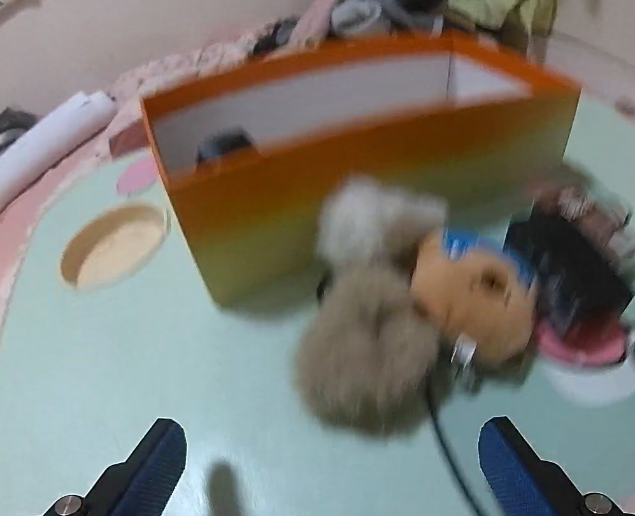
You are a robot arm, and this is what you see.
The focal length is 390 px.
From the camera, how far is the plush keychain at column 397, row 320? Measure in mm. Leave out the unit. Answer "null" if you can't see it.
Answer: 122
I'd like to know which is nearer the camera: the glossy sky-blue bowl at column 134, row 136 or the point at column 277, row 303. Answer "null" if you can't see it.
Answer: null
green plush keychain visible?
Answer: No
